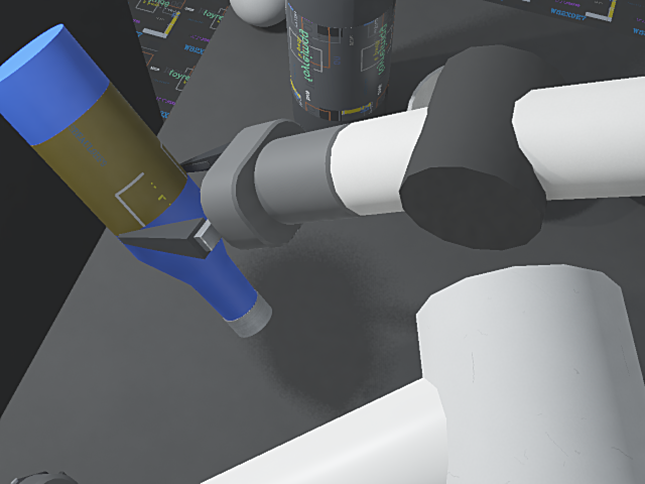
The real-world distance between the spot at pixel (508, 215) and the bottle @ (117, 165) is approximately 10 in.
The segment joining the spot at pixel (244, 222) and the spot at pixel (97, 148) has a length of 4 in.
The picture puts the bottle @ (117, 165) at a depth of 19 in.
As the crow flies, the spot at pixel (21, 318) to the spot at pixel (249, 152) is 29 in.
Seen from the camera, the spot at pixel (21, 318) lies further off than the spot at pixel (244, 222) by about 25 in.
